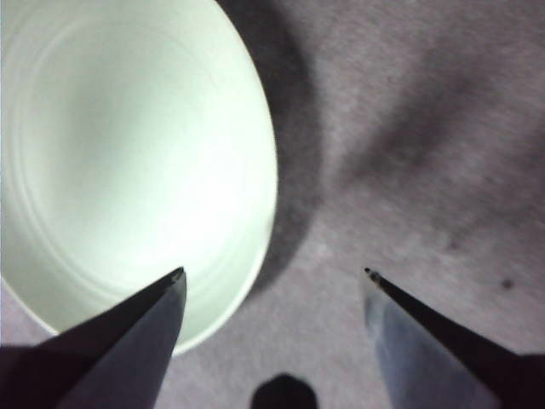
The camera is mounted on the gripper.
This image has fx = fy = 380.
The axial distance from the jaws to the green plate @ (128,162) is 0.09 m.
In my own camera frame, to point at the green plate @ (128,162) I have to go up.
